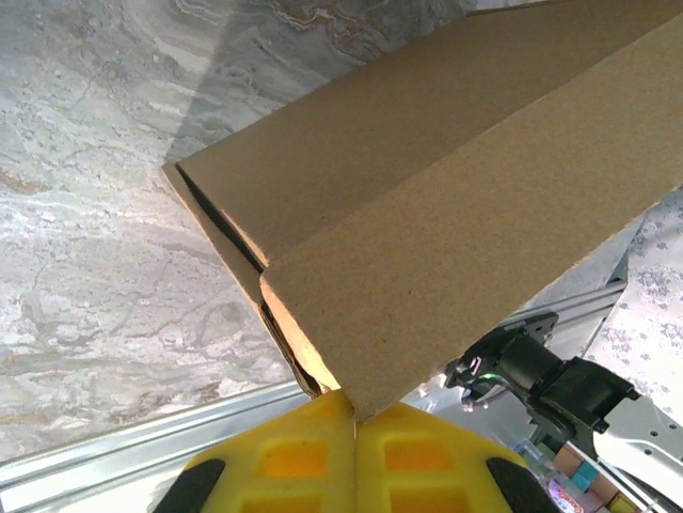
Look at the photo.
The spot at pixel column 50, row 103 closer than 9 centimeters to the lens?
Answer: No
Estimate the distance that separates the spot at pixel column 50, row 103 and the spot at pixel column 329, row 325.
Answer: Best guess: 16.1 centimeters.
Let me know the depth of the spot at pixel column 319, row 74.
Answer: Roughly 22.3 centimeters from the viewpoint.
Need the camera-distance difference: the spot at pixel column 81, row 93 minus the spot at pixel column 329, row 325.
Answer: The spot at pixel column 81, row 93 is farther by 8.4 centimeters.
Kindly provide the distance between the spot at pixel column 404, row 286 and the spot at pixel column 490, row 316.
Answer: The distance is about 1.9 centimeters.
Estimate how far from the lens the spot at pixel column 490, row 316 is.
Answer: It's roughly 8.8 centimeters from the lens.
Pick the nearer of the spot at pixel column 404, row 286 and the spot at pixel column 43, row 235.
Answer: The spot at pixel column 404, row 286.
